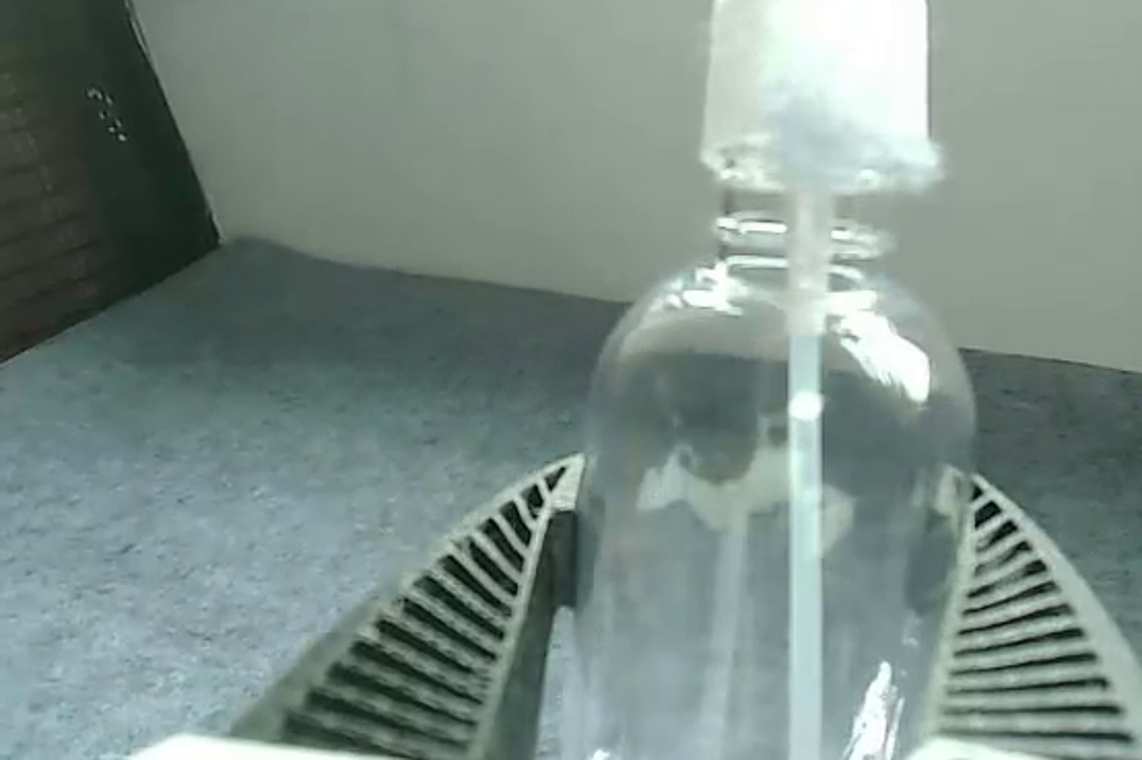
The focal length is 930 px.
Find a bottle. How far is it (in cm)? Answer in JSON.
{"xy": [681, 623], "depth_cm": 10.0}
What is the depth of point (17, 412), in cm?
57.6
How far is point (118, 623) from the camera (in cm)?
40.1
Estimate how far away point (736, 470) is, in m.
0.09
